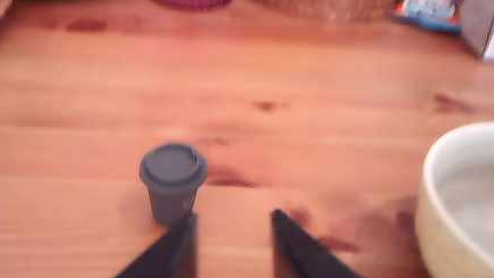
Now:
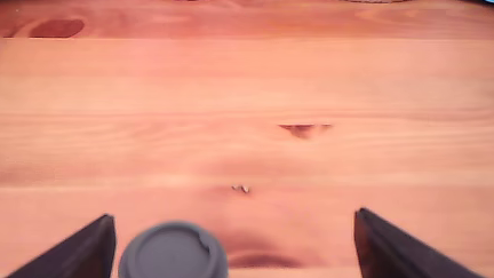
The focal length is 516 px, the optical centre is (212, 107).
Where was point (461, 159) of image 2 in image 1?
[379, 131]
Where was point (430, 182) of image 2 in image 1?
[354, 143]
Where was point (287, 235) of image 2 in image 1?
[250, 168]
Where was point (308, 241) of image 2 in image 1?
[263, 173]
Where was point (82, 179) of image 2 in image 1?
[109, 128]
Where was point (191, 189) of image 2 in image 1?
[185, 138]
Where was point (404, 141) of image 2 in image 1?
[340, 117]
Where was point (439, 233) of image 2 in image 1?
[354, 173]
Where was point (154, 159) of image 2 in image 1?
[160, 119]
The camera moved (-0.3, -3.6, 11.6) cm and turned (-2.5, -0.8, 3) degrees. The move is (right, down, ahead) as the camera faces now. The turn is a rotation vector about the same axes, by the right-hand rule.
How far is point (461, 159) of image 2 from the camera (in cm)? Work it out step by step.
Same point in image 1: (379, 131)
Lens distortion: small
Without the rotation = (379, 131) rotated by (2.5, 0.8, -3) degrees = (387, 100)
Parallax in x = 387 - 461 = -74 px
Pixels from centre = 387 - 212 = 175 px
Depth = (focal length · move right - pixels from centre · move ahead) / parallax = (516 · (-0.3) - 175 · 11.6) / (-74) = (-154.8 - 2030) / (-74) = -2184.8 / (-74) = 29.5 cm
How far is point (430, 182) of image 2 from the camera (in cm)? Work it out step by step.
Same point in image 1: (354, 143)
Lens distortion: small
Without the rotation = (354, 143) rotated by (2.5, 0.8, -3) degrees = (363, 113)
Parallax in y = 113 - 182 = -69 px
Pixels from centre = 113 - 107 = 6 px
Depth = (focal length · move down - pixels from centre · move ahead) / parallax = (516 · (-3.6) - 6 · 11.6) / (-69) = (-1857.6 - 69.6) / (-69) = -1927.2 / (-69) = 27.9 cm
